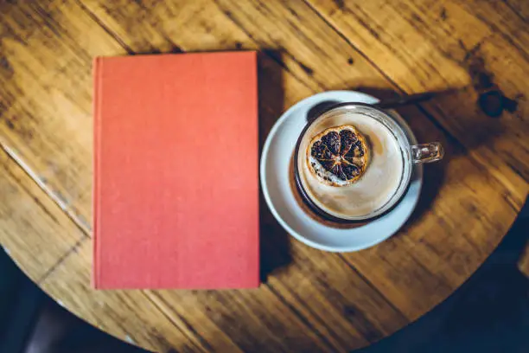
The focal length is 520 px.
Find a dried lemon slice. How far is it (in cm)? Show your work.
Location: (338, 156)
Edge pixels: (312, 173), (365, 138)
Size in pixels = sqrt((365 - 312)^2 + (173 - 138)^2) = 64 px
Real size ≈ 5.1 cm
Distance = focal length * real size / size in pixels = 520 * 5.1 / 64 = 41.4 cm
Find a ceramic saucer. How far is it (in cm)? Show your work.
Location: (288, 200)
Edge pixels: (276, 124), (376, 243)
Size in pixels = sqrt((376 - 276)^2 + (243 - 124)^2) = 155 px
Real size ≈ 13.7 cm
Distance = focal length * real size / size in pixels = 520 * 13.7 / 155 = 46.0 cm
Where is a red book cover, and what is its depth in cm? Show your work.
Location: (176, 171)
Edge pixels: (173, 287), (178, 55)
Size in pixels = sqrt((178 - 173)^2 + (287 - 55)^2) = 232 px
Real size ≈ 21.0 cm
Distance = focal length * real size / size in pixels = 520 * 21.0 / 232 = 47.1 cm
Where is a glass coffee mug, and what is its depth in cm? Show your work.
Location: (376, 172)
Edge pixels: (296, 188), (438, 143)
Size in pixels = sqrt((438 - 296)^2 + (188 - 143)^2) = 149 px
Real size ≈ 12.4 cm
Distance = focal length * real size / size in pixels = 520 * 12.4 / 149 = 43.3 cm
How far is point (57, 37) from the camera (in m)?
0.489
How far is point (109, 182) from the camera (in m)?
0.471
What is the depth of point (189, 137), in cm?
46.9
